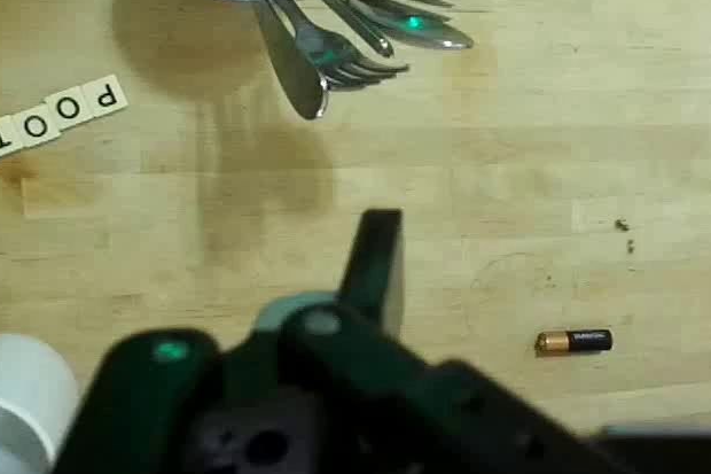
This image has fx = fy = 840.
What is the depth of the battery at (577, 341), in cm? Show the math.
True span ≈ 5.4 cm
Opposite edges: (533, 345), (612, 339)
Apparent span = √((612 - 533)² + (345 - 339)²) = 79 px
Distance = focal length × true span / apparent span = 840 × 5.4 / 79 = 57.4 cm
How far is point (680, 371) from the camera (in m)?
0.59
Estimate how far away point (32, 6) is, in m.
0.44
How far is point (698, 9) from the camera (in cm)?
55.0
